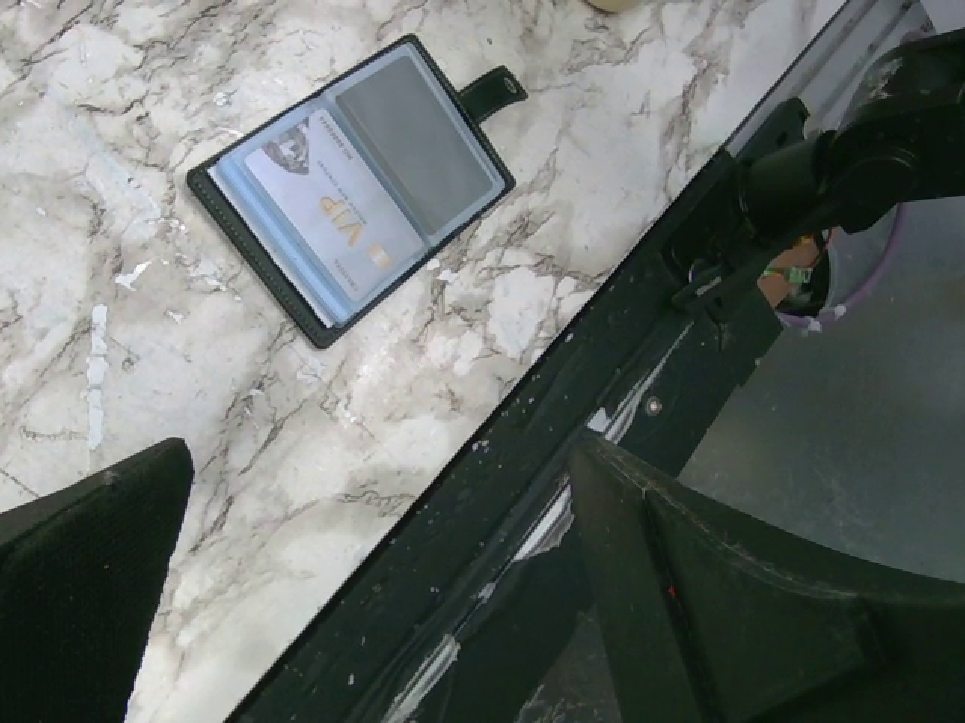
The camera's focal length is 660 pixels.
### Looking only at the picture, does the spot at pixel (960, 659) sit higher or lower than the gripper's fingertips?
Lower.

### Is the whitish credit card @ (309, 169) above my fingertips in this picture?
Yes.

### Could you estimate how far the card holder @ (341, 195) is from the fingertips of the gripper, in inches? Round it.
Roughly 8 in.

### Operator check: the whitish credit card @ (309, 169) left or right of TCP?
Left.

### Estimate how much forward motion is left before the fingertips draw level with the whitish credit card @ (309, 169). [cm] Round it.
Roughly 20 cm.

